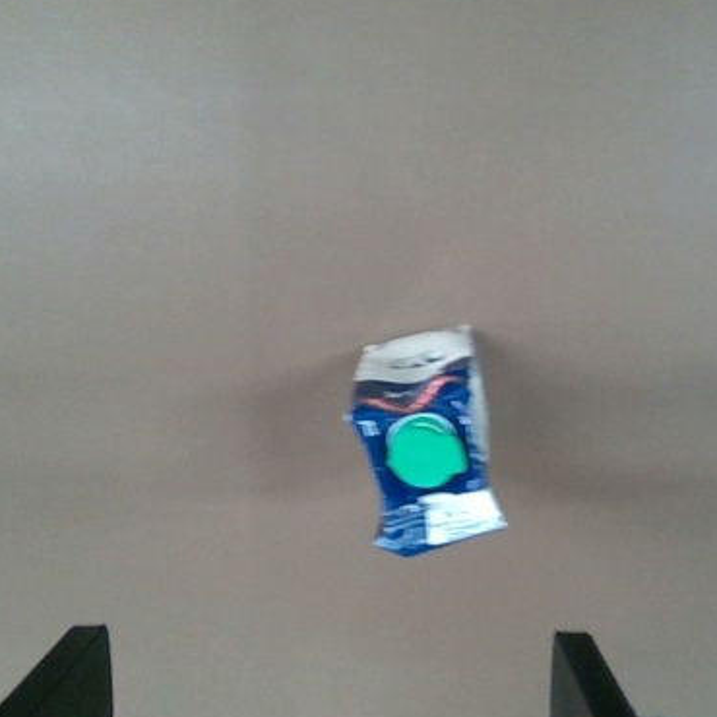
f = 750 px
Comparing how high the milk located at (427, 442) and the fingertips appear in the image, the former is higher.
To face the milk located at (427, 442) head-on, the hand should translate 3.0 cm right and 0.8 cm up.
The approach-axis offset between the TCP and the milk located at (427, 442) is 18.3 cm.
